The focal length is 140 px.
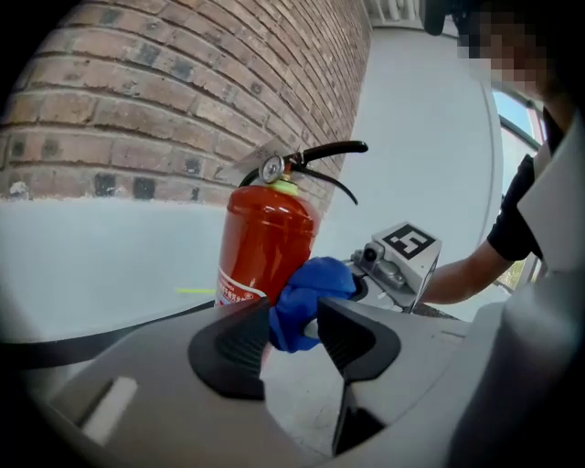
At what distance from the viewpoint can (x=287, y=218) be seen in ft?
0.456

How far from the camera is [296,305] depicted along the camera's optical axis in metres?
0.122

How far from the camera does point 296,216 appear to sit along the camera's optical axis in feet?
0.467

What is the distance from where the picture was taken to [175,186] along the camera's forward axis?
0.748 ft

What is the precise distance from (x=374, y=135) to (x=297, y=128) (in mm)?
731

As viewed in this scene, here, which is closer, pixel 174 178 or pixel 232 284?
pixel 232 284

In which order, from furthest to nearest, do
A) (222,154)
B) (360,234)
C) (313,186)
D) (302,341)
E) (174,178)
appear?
(360,234) → (313,186) → (222,154) → (174,178) → (302,341)

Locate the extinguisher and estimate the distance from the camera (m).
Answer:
[265, 239], 0.142 m

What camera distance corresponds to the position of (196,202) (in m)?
0.280

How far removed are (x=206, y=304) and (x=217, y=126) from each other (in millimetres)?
453

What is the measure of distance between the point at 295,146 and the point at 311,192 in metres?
0.264

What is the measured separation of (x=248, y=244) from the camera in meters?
0.144

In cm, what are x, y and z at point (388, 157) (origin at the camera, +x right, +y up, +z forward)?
(66.2, 49.6, 74.4)

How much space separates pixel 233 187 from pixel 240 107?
20.7 centimetres

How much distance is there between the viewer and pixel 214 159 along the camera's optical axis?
0.273 metres

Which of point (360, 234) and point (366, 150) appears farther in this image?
point (360, 234)

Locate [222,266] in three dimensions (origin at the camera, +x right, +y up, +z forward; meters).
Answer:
(-0.086, -0.045, 0.164)

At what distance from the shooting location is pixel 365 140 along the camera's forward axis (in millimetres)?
809
